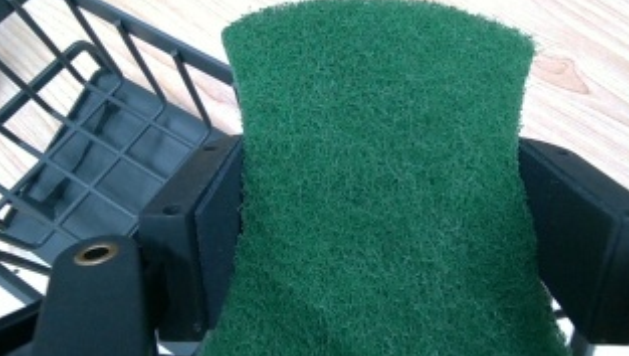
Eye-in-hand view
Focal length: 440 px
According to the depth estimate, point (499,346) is seven centimetres from the camera.
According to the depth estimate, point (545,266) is eight centimetres from the camera.
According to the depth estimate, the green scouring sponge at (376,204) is eight centimetres from the camera.
